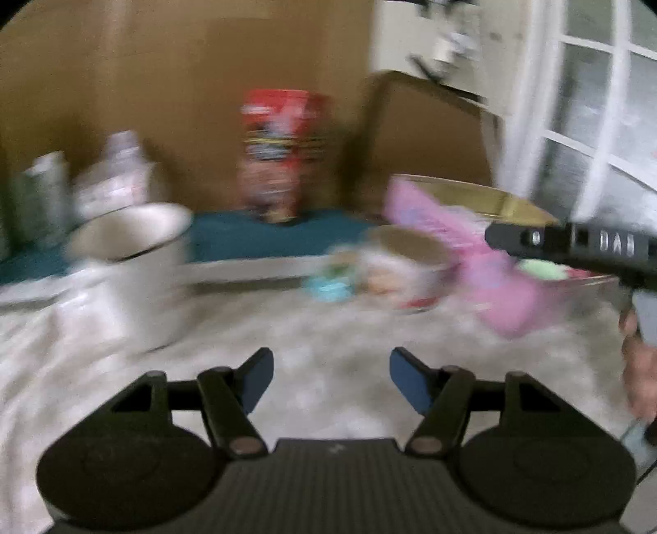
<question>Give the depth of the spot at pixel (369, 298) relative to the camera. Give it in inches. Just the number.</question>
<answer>10.6</answer>
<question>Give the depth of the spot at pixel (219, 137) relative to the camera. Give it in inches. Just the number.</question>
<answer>16.2</answer>
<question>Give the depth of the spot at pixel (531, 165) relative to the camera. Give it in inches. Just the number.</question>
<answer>22.6</answer>
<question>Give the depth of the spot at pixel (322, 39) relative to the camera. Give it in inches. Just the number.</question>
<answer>14.6</answer>
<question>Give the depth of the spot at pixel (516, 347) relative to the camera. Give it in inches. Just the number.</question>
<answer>10.2</answer>
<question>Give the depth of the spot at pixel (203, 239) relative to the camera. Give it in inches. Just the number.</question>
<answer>13.8</answer>
